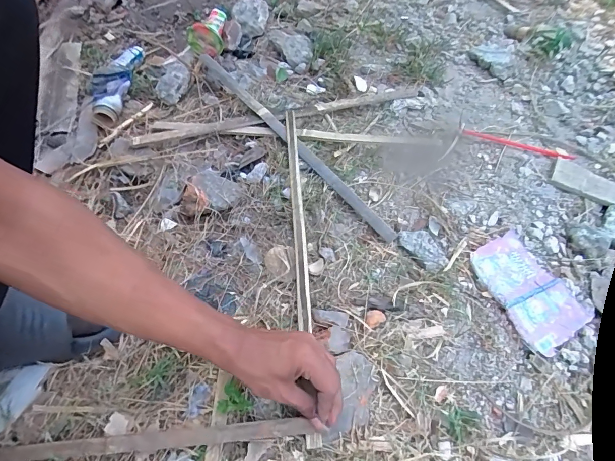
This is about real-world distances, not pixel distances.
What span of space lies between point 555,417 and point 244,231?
459mm

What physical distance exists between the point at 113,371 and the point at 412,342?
0.365 metres

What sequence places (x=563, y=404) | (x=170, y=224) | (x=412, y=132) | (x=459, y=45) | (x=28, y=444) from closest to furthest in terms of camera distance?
1. (x=28, y=444)
2. (x=563, y=404)
3. (x=170, y=224)
4. (x=412, y=132)
5. (x=459, y=45)

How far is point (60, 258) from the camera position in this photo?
10.61 inches

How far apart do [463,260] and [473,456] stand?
24.2 cm

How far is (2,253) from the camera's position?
0.250m

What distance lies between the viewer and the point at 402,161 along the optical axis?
608 mm

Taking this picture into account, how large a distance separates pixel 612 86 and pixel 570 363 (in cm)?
55.6

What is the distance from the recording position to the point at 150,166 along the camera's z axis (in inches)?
23.38

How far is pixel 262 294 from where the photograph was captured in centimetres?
48.3

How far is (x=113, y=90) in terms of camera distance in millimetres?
675

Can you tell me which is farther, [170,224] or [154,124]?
[154,124]

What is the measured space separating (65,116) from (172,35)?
30.2cm

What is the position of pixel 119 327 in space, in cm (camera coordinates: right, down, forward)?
(-16.0, 8.3, 30.8)

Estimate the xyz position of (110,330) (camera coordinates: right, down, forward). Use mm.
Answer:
(-241, 123, 442)

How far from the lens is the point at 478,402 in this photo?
1.393 ft

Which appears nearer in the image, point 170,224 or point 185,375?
point 185,375

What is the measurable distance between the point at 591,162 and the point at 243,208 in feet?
1.929

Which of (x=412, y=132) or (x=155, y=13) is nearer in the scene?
(x=412, y=132)

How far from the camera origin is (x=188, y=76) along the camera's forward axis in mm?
717

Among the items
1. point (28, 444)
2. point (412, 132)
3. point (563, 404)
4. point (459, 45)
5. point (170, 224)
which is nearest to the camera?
point (28, 444)

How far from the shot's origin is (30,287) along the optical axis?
0.270m

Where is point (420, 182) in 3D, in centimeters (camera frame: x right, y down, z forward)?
(18.6, -7.9, 59.2)
